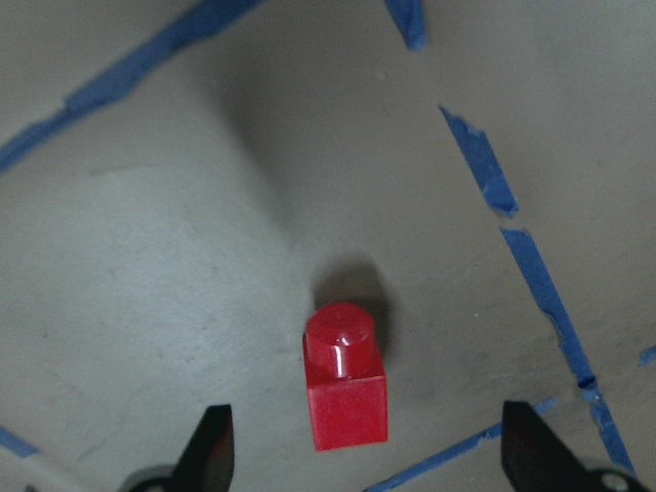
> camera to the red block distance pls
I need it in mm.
~185 mm
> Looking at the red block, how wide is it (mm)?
~30 mm
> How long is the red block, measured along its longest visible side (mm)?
~60 mm
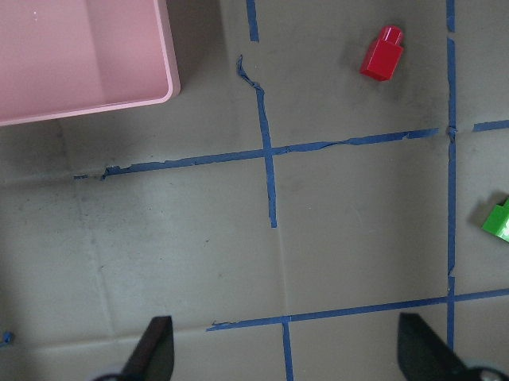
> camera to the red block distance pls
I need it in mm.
~423 mm
